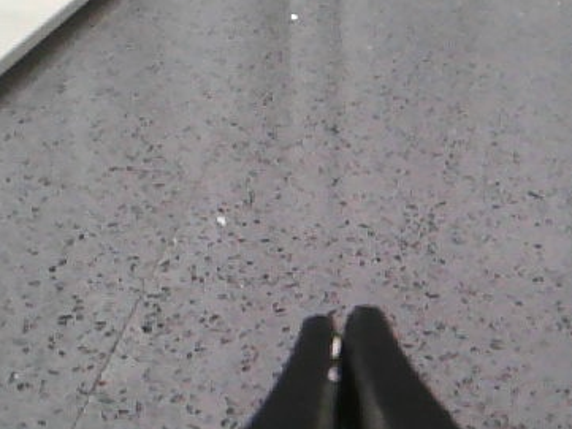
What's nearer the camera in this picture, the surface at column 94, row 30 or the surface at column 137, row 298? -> surface at column 137, row 298
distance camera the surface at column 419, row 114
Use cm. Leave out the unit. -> 33.1
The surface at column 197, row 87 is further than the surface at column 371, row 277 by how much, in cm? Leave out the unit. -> 10.4
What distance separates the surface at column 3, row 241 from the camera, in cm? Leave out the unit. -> 24.4
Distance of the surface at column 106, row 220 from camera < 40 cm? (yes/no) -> yes
